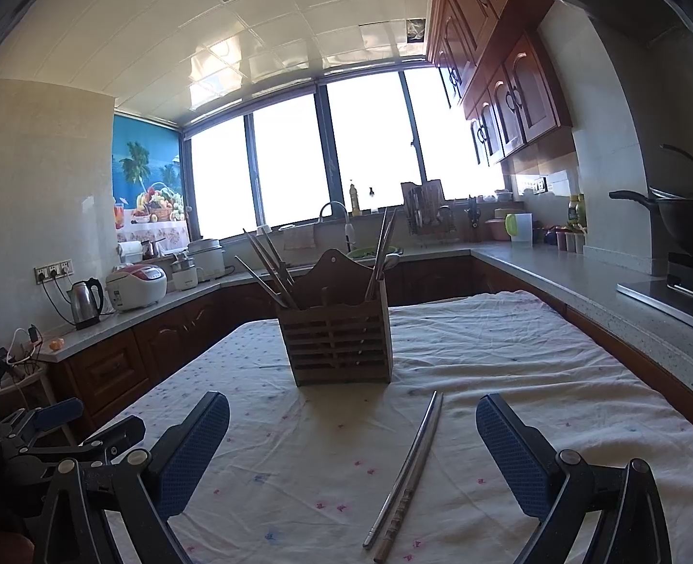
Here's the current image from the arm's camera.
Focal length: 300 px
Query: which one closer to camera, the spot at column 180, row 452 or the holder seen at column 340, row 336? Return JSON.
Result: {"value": "spot at column 180, row 452"}
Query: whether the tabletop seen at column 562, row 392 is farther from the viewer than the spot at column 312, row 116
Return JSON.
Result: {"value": false}
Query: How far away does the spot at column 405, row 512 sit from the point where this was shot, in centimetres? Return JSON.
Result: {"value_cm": 17.1}
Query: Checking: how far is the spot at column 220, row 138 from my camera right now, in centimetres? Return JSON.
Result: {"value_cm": 229.5}
